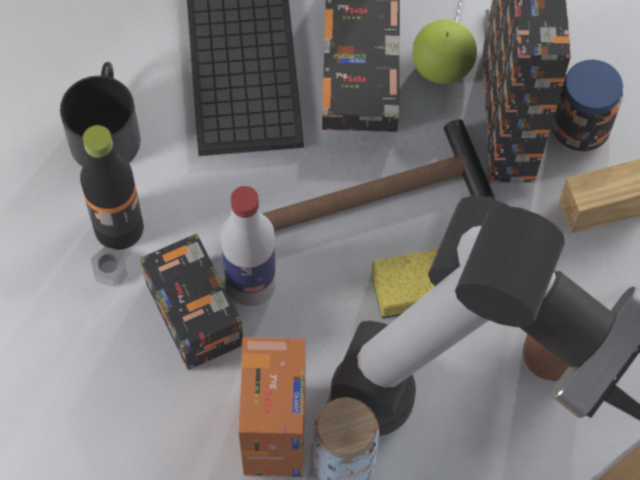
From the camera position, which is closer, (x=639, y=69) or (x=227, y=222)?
(x=227, y=222)

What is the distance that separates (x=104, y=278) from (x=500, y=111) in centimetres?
50.2

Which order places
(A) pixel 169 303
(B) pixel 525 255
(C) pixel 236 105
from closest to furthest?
(B) pixel 525 255 < (A) pixel 169 303 < (C) pixel 236 105

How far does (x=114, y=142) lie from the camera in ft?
6.434

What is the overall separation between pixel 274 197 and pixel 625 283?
434mm

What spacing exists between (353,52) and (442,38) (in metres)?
0.113

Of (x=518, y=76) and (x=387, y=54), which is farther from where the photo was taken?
(x=387, y=54)

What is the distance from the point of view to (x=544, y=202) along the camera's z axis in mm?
2011

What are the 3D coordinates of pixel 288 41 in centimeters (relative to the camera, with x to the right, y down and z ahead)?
(-4.0, -25.0, 208.5)

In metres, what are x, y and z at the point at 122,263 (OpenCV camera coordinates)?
(-0.233, 0.028, 1.951)

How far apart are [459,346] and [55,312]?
1.562 feet

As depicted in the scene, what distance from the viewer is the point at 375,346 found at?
5.677 ft

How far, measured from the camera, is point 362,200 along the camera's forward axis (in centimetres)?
198.9

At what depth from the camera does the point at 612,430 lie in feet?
6.211

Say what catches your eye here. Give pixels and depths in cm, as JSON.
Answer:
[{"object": "mug", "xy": [100, 109], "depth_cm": 205.1}, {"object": "nut", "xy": [105, 257], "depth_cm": 196.4}]

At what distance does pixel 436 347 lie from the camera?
161.4 cm

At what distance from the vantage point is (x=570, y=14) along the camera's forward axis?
83.53 inches

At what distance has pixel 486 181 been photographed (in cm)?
199.6
